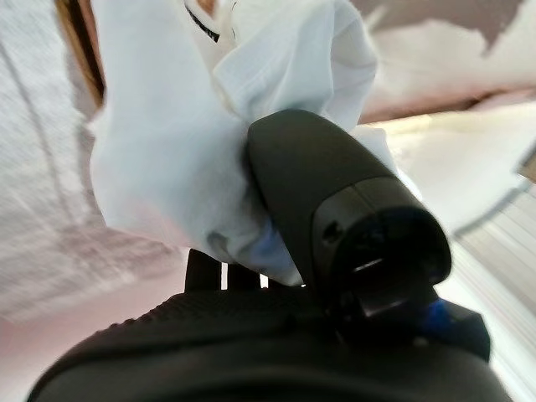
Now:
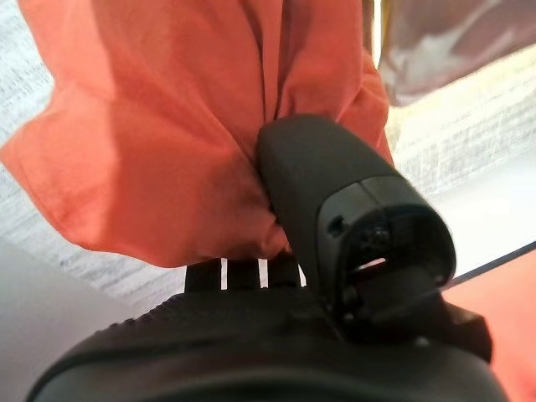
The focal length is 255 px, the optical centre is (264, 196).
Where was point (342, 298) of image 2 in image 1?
on the gripper
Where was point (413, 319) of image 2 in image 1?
on the gripper
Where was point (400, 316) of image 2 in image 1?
on the gripper
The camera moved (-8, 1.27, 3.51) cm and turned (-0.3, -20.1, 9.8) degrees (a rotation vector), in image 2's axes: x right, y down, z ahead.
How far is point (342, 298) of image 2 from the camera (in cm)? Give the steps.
Match in image 1: it moves with the camera, so can't triangulate
Depth ≈ 5.3 cm
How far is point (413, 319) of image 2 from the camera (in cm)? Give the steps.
Match in image 1: it moves with the camera, so can't triangulate
Depth ≈ 4.7 cm
